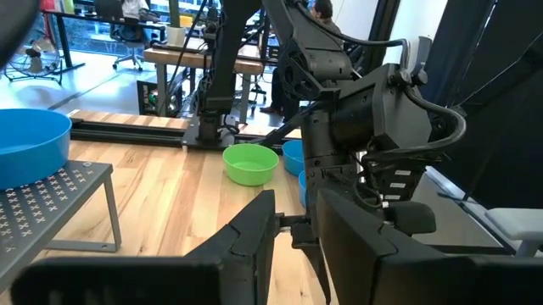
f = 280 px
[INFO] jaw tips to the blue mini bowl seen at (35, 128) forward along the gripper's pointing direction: 22.3 centimetres
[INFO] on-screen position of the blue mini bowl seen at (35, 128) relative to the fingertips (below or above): above
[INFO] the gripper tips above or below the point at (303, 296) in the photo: above
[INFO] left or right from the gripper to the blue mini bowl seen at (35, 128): left
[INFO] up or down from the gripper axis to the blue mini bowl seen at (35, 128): down
